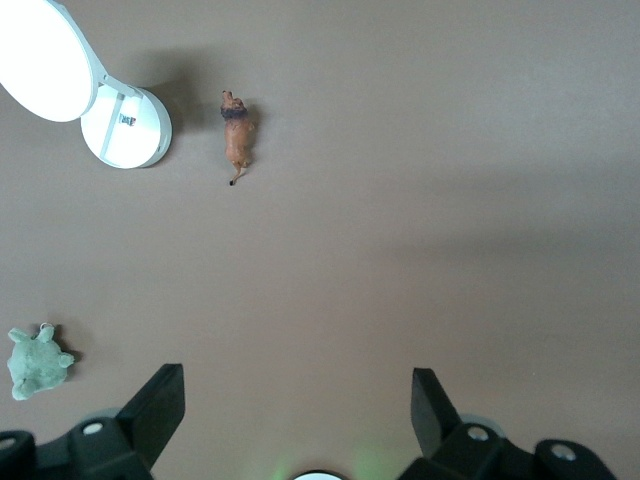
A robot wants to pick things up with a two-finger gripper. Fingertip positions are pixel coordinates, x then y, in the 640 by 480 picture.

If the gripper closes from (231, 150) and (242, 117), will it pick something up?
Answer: No

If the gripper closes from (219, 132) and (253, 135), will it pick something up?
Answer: Yes

